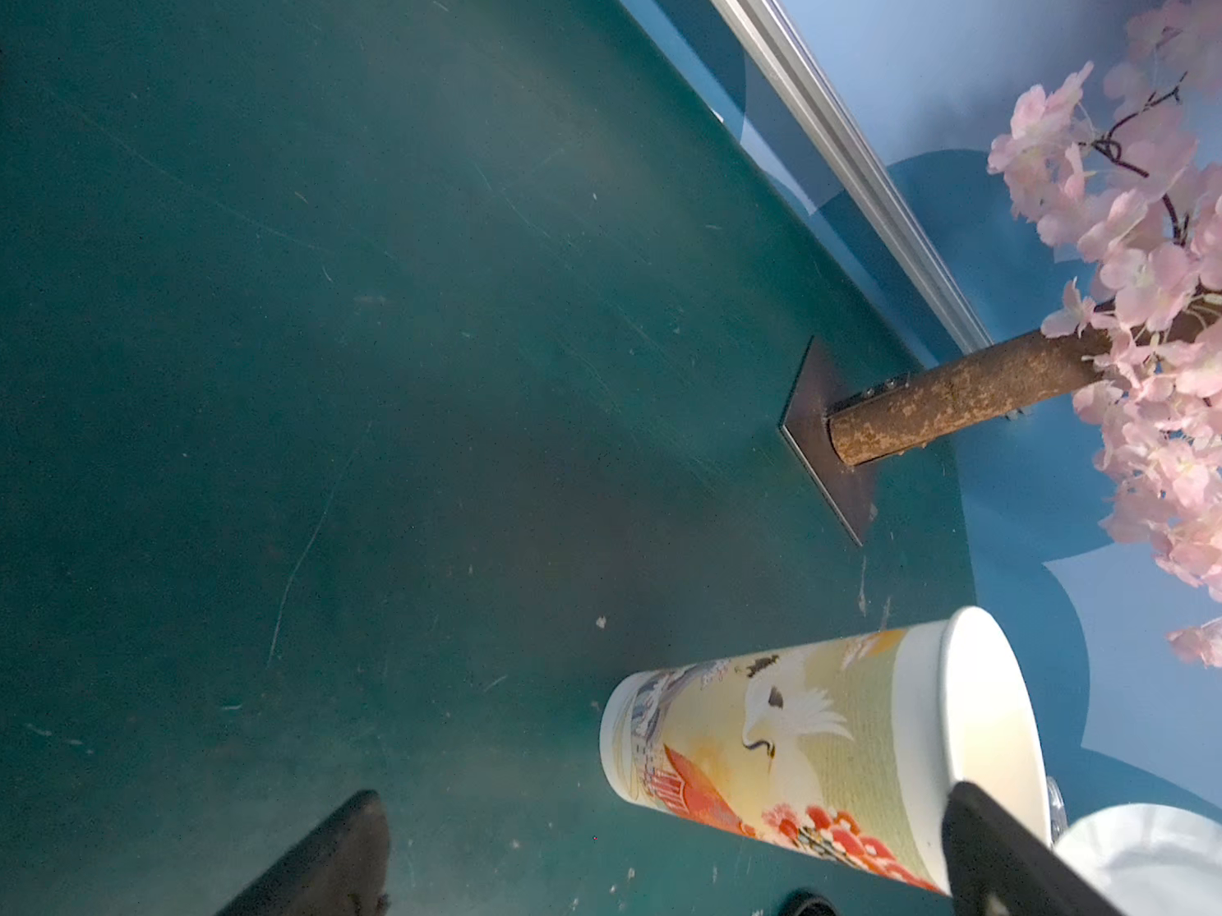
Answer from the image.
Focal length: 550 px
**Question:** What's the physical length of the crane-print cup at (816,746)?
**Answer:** It comes to about 0.151 m.

